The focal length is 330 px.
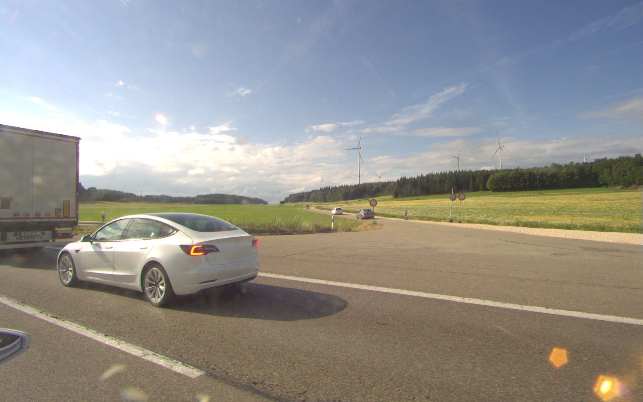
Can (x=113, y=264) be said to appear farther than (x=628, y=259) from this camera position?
No

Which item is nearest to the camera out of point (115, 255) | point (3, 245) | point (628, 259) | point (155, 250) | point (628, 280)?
point (155, 250)

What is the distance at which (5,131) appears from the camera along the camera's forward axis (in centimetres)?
1000

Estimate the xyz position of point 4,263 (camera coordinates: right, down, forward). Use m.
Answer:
(-9.16, 1.56, 9.50)

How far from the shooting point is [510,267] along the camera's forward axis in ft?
28.2

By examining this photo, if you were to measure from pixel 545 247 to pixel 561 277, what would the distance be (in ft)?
22.5

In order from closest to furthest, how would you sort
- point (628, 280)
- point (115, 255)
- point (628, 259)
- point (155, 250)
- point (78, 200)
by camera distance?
point (155, 250) < point (115, 255) < point (628, 280) < point (628, 259) < point (78, 200)

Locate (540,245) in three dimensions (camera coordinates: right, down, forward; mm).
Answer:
(9084, 1539, 13691)

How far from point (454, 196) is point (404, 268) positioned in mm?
27914

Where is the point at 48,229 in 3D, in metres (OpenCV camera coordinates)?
(-9.53, 0.75, 11.48)

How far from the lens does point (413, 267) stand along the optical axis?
340 inches

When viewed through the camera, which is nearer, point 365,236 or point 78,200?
point 78,200

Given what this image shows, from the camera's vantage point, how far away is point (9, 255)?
424 inches

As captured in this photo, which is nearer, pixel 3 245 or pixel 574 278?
pixel 574 278

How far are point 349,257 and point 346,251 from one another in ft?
5.41

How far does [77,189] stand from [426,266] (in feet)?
39.2

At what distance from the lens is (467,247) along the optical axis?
1311 centimetres

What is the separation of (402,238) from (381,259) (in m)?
7.77

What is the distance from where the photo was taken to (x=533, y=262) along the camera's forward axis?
9388 millimetres

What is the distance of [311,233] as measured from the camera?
72.1 ft

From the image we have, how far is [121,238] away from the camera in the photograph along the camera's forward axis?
19.1 ft

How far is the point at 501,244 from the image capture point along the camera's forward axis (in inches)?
554

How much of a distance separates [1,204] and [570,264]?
54.6 feet
